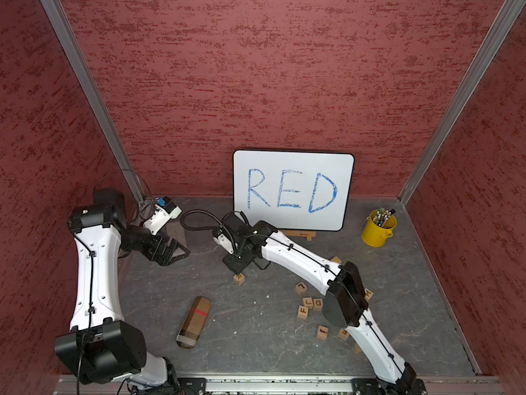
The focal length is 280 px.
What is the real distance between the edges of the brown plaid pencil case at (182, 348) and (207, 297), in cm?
16.5
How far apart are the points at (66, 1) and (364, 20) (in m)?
0.793
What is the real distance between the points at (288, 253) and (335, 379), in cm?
44.2
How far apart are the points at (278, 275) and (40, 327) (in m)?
0.695
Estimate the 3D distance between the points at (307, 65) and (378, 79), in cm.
23.1
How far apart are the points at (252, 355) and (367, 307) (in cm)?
39.2
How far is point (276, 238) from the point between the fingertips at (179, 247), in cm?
27.6
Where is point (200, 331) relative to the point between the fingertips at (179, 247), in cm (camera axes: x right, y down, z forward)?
3.5, 26.6, 10.1
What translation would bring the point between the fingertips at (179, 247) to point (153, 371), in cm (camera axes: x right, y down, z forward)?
-1.4, 25.7, -14.5
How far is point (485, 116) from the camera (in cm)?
82.5
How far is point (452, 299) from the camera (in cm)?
96.5
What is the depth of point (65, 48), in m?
0.782
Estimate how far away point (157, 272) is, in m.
0.998
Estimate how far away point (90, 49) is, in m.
0.807
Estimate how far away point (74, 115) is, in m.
0.838
